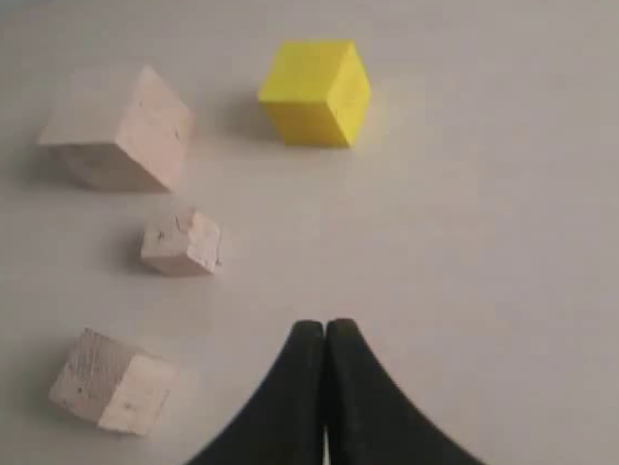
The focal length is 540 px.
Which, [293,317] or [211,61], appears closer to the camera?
[293,317]

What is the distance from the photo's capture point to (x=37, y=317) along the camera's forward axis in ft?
1.51

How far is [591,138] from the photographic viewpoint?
347 millimetres

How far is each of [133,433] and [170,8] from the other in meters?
0.45

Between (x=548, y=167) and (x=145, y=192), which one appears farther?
(x=145, y=192)

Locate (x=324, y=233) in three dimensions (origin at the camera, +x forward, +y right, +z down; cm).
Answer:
(38.9, 1.1, 0.0)

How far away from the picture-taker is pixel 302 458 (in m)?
0.07

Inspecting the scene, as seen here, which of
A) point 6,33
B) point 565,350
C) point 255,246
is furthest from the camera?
point 6,33

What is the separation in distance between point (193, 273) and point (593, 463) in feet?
0.92

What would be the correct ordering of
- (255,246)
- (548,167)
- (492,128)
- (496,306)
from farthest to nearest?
(255,246) > (492,128) > (548,167) > (496,306)

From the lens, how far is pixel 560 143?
35.3 centimetres

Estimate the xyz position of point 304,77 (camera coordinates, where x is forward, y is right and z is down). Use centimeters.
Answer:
(38.3, -0.4, -11.1)

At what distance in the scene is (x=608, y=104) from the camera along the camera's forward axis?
35.3cm

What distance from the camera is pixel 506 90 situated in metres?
0.39

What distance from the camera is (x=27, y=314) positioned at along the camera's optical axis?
466 mm

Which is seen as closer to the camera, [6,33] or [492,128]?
[492,128]

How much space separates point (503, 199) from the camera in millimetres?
350

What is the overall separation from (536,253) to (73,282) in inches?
14.23

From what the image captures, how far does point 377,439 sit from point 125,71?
1.367 ft

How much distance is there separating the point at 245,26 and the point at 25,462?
41.6 cm

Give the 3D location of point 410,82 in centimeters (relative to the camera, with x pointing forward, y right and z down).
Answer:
(42.4, 8.0, -11.9)

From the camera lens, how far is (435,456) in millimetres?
69

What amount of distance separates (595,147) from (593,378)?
14.6 centimetres
